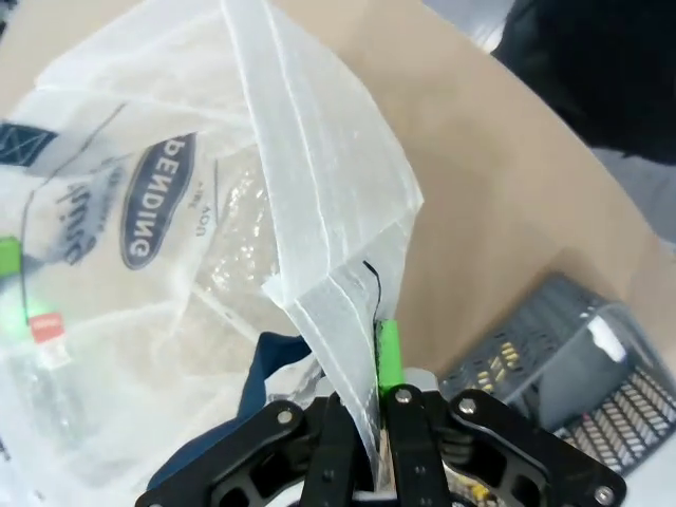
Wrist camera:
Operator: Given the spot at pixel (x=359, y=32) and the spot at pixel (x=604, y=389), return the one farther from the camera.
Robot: spot at pixel (x=604, y=389)
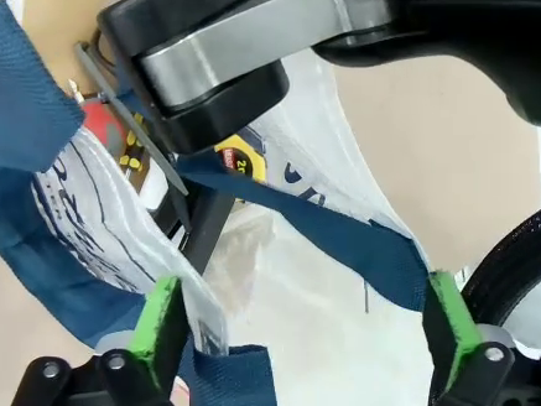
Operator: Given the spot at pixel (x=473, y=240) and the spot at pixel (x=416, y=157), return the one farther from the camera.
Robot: spot at pixel (x=473, y=240)
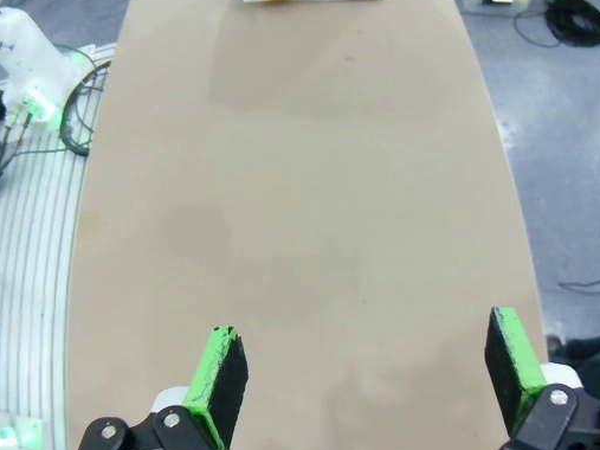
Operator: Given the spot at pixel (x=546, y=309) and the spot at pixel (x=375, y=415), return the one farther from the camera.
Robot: spot at pixel (x=546, y=309)
